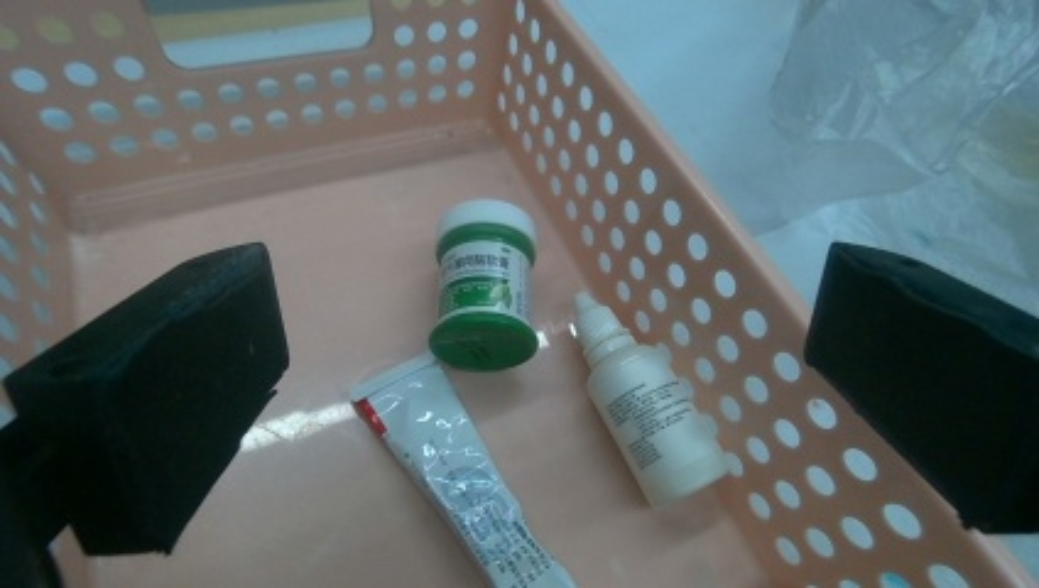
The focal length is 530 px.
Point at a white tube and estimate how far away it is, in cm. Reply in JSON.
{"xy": [410, 407], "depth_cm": 18.6}
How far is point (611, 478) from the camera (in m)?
0.19
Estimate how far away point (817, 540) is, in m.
0.16
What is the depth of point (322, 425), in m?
0.19
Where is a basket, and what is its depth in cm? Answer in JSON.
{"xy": [307, 153], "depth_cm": 25.0}
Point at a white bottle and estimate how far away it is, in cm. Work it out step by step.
Pixel: (640, 395)
Edge pixels: (585, 293), (694, 490)
Span in pixels = sqrt((694 - 585)**2 + (490 - 293)**2) = 225 px
True span ~ 8.0 cm
Depth = focal length * true span / span in pixels = 530 * 8.0 / 225 = 18.8 cm
